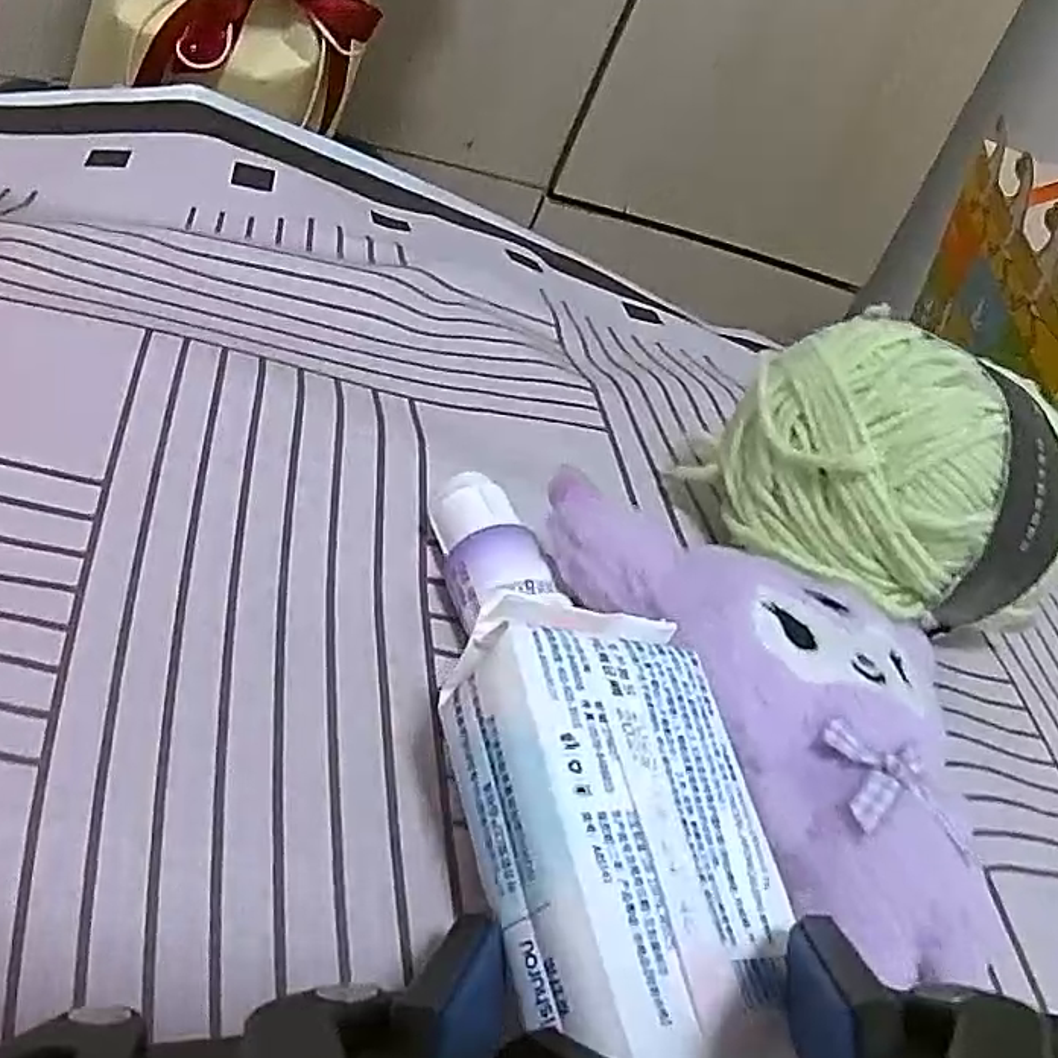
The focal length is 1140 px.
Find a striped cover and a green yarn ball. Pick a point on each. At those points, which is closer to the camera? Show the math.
Striped cover: pixel (87, 684), depth ≈ 18.3 cm
Green yarn ball: pixel (864, 452), depth ≈ 24.9 cm
Comparison: 18.3 < 24.9
Closer to the camera: striped cover
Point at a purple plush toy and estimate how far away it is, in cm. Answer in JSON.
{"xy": [821, 684], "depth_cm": 21.4}
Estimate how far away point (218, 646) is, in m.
0.203
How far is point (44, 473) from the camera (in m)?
0.213
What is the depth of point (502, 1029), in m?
0.144
